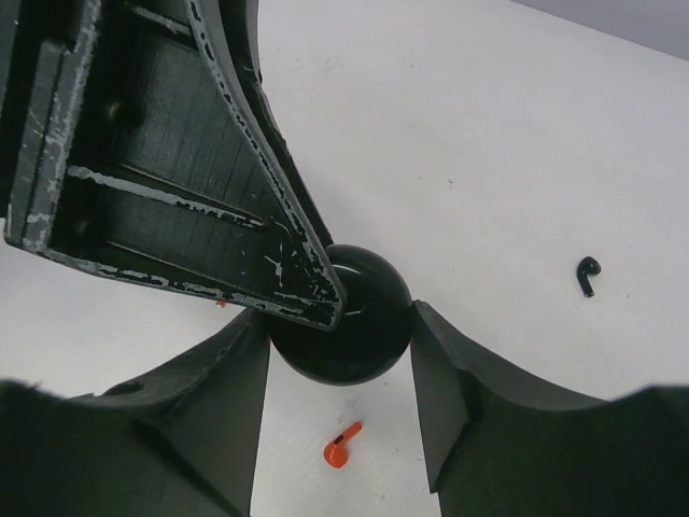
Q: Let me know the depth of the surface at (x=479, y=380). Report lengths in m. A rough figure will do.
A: I'd estimate 0.08 m.
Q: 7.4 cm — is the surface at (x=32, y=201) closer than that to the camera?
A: no
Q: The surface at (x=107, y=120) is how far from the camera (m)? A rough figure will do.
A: I'd say 0.10 m.
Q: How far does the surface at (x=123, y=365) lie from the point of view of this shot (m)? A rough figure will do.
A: It's 0.33 m away.
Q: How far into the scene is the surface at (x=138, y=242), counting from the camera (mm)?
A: The depth is 115 mm.
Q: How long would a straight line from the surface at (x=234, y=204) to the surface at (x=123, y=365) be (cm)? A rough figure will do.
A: It's about 27 cm.
